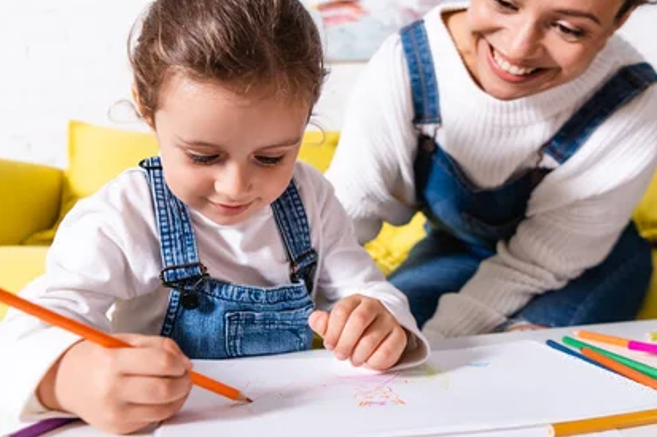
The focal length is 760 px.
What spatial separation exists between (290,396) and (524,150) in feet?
2.15

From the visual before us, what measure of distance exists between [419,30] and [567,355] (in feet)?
1.96

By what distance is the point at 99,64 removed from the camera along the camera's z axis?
2.22 m

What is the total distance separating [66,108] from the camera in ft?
7.32

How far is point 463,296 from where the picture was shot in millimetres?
1072

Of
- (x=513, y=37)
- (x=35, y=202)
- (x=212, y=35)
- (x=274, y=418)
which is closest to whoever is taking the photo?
(x=274, y=418)

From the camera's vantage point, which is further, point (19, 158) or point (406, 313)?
point (19, 158)

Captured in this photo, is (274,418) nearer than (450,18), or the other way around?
(274,418)

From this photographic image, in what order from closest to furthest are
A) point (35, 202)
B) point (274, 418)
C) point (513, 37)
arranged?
point (274, 418), point (513, 37), point (35, 202)

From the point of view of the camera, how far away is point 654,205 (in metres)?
1.54

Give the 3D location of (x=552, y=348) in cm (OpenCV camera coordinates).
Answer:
(19, 11, 67)

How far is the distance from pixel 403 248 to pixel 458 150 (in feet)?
2.03

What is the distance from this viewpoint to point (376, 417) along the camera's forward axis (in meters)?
0.49

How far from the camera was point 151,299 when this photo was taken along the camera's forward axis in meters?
0.69

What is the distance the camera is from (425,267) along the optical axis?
47.8 inches

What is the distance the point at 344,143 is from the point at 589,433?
72 cm

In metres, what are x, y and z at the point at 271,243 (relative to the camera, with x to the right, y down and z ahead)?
(-0.05, 0.02, 0.73)

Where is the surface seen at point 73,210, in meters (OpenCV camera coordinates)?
(-0.22, -0.01, 0.66)

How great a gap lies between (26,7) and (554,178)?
1.72 m

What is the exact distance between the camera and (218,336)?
0.67m

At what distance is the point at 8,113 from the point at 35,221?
2.24 ft

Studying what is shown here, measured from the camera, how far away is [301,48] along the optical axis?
64cm
